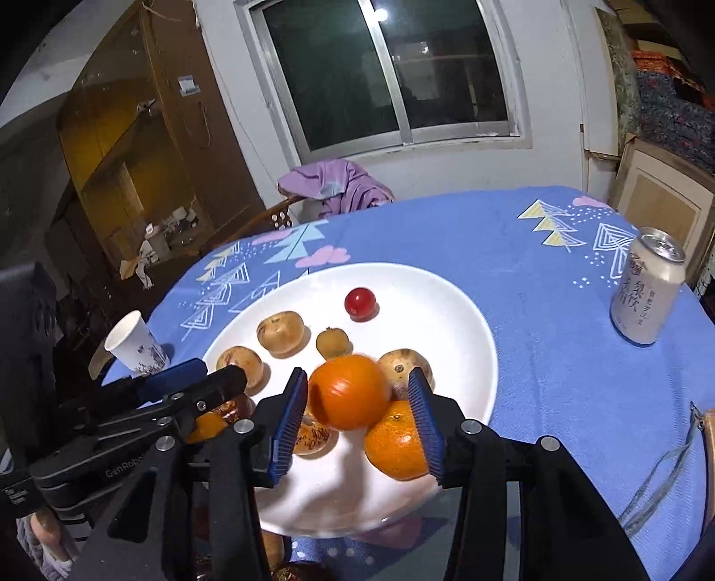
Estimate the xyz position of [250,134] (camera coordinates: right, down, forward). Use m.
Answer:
(-0.546, -0.860, 1.116)

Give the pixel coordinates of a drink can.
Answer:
(645,291)

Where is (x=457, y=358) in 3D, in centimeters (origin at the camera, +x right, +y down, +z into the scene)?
(7.4, 4.0, 19.7)

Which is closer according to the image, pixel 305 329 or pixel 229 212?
pixel 305 329

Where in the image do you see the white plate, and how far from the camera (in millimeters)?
(425, 291), 247 millimeters

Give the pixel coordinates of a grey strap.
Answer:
(664, 491)

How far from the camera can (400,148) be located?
44.04 inches

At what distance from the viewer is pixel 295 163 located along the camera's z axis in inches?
49.90

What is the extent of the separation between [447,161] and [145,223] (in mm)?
1946

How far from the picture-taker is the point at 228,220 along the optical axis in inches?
44.54

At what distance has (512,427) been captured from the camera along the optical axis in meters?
0.153

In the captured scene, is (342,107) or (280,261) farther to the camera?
(342,107)

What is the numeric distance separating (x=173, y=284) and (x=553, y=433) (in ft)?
4.579

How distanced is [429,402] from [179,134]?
1.253 m

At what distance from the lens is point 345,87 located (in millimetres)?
1037

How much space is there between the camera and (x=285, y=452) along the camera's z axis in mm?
71

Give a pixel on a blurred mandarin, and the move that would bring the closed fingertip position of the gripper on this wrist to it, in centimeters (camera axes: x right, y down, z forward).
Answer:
(349, 391), offset (-0.6, 0.6, 0.4)

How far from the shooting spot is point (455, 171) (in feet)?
3.573

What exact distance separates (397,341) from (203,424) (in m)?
0.169

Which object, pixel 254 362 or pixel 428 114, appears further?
pixel 428 114

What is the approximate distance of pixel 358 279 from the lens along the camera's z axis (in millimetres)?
290
